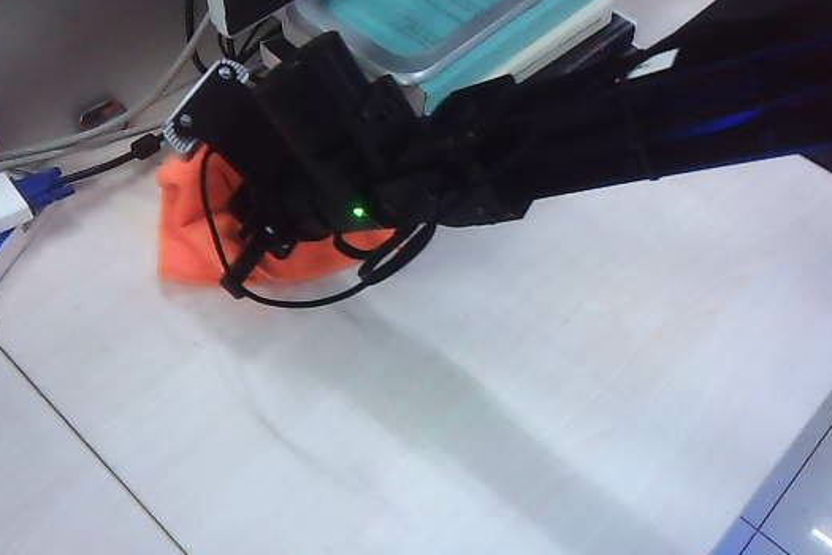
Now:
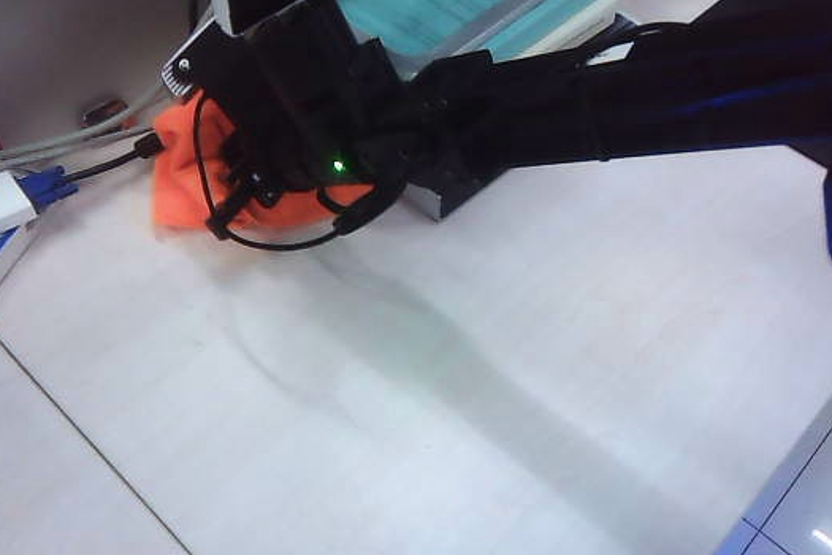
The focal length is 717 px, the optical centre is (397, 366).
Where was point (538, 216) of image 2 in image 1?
[535, 216]
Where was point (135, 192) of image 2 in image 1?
[132, 193]
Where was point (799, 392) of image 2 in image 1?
[796, 392]
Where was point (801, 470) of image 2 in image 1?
[799, 469]
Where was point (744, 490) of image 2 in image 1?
[740, 490]
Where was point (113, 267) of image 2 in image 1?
[110, 268]
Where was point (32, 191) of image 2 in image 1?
[29, 192]
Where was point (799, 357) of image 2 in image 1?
[796, 357]
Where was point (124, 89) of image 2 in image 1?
[122, 91]
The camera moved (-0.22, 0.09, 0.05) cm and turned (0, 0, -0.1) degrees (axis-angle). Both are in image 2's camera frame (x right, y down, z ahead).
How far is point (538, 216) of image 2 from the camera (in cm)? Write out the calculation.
Same point in image 1: (535, 216)
Lens distortion: small
Corrected for the turn = (535, 216) rotated by (0, 0, 0.1) degrees = (535, 216)
Parallax in x = 535 − 538 = -3 px, too small to triangulate
Depth ≈ 62.2 cm
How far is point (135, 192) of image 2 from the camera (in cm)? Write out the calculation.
Same point in image 1: (132, 193)
Lens distortion: small
Corrected for the turn = (132, 193) rotated by (0, 0, 0.1) degrees = (132, 193)
Parallax in x = 132 − 135 = -3 px, too small to triangulate
Depth ≈ 61.0 cm
